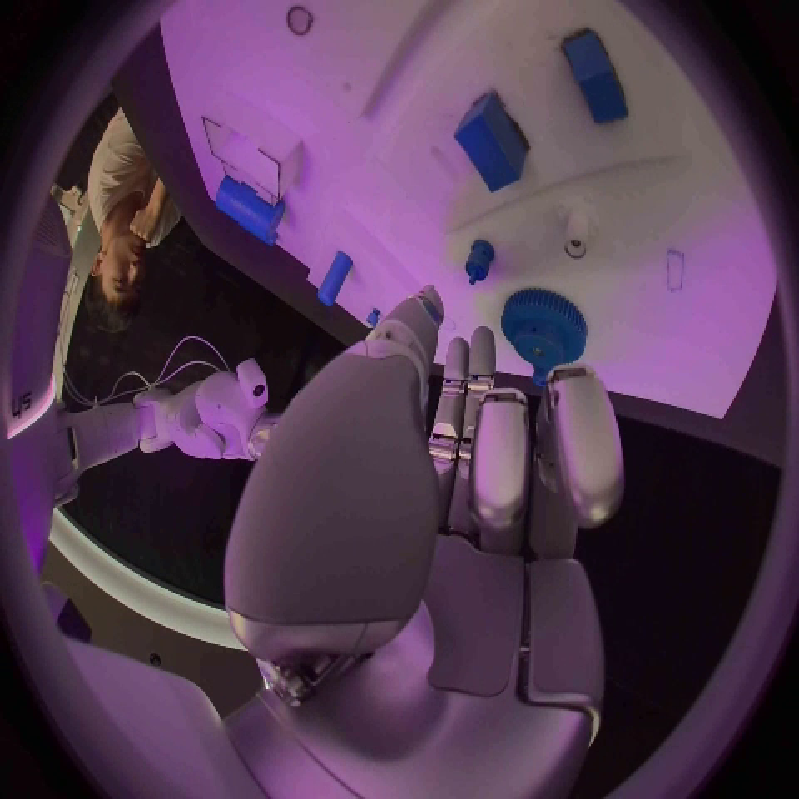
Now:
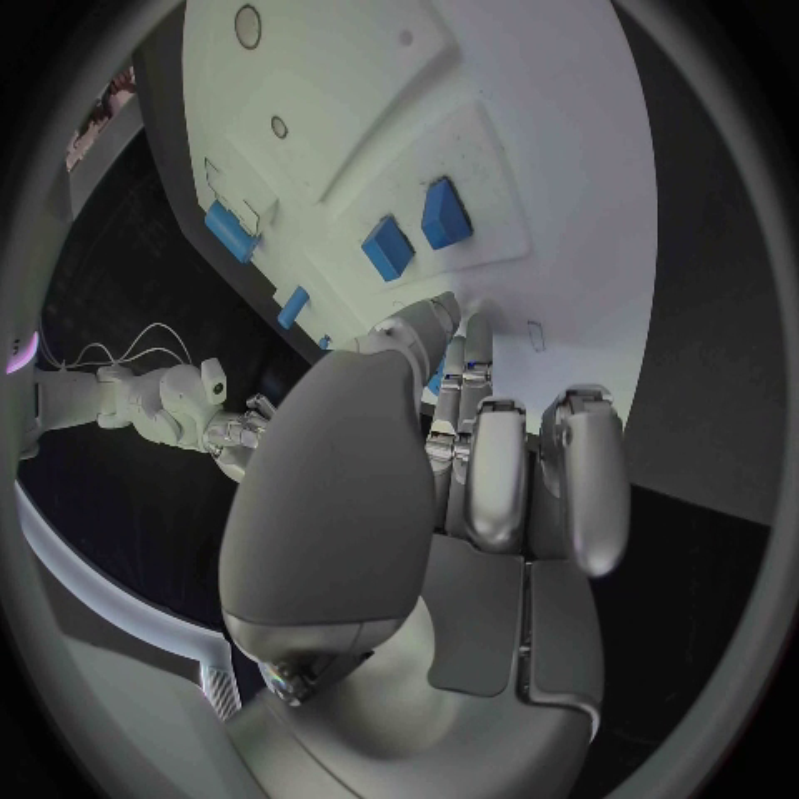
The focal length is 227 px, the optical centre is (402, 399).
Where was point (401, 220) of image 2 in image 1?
[510, 97]
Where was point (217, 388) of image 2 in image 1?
[257, 390]
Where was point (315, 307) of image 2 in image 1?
[361, 274]
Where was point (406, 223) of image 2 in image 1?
[518, 100]
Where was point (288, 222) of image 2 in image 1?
[318, 168]
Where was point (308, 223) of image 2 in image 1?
[347, 158]
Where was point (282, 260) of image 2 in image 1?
[314, 227]
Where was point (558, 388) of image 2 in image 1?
[685, 339]
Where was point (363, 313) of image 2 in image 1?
[427, 268]
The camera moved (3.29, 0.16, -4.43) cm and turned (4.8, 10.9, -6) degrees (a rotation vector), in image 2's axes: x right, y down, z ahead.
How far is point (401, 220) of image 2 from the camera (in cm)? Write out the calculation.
In image 1: (510, 97)
Lens distortion: too large to triangulate
Depth ≈ 10.0 cm
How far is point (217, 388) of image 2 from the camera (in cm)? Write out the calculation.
In image 1: (257, 390)
Lens distortion: too large to triangulate
Depth ≈ 28.5 cm
